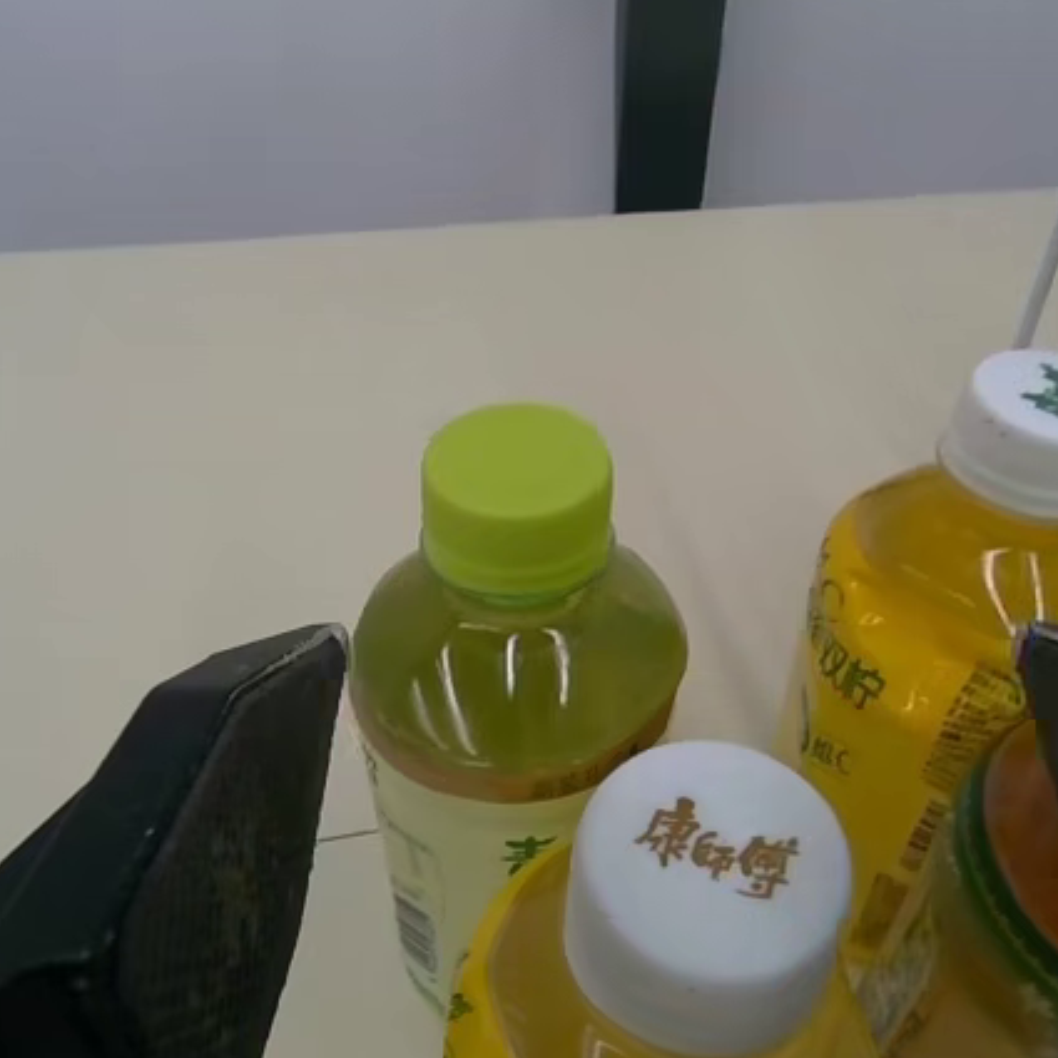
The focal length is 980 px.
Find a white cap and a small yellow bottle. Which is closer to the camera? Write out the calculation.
White cap: at (710, 870), depth ≈ 10.0 cm
Small yellow bottle: at (977, 546), depth ≈ 17.6 cm
Depths: 10.0 < 17.6
Closer: white cap
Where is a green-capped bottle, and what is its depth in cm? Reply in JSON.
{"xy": [516, 646], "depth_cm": 15.6}
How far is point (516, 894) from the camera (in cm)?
12.0
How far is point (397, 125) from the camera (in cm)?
66.3
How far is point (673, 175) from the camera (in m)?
0.717
